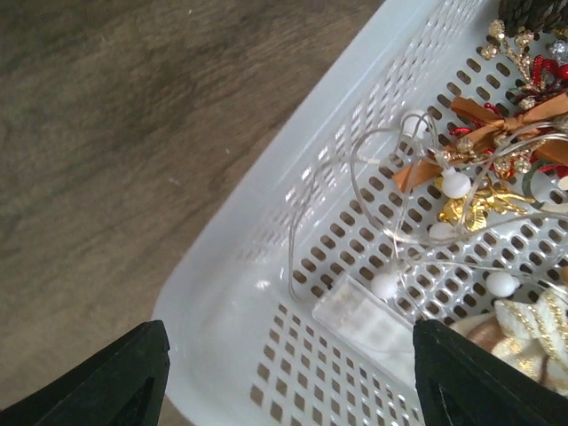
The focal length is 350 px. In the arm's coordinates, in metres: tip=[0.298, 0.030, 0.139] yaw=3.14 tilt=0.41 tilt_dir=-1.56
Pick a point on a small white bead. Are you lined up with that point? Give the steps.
Small white bead: at (501, 283)
Spot straight below the gripper: (290, 266)
Error right in the image ≈ 0.131 m
Error up in the image ≈ -0.012 m
Image right, in the arm's axes = (cos(yaw), sin(yaw)) = (cos(3.14), sin(3.14)) = (-1.000, 0.002)
Image up, in the arm's axes = (-sin(yaw), cos(yaw)) = (-0.002, -1.000)
Move = error right × image right + error up × image up = 0.131 × (-1.000, 0.002) + (-0.012) × (-0.002, -1.000) = (-0.131, 0.012) m
Goal = tip + move = (0.298, 0.030) + (-0.131, 0.012) = (0.167, 0.042) m
Distance to move = √((-0.131)² + 0.012²) = 0.132 m
Lined up (within 0.02 m)? 0.132 ≥ 0.02, so no
